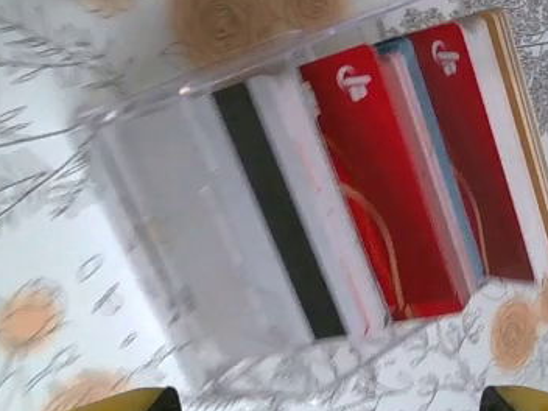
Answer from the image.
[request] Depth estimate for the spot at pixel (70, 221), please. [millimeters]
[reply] Maybe 192 mm.
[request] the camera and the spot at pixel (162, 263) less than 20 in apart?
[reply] yes
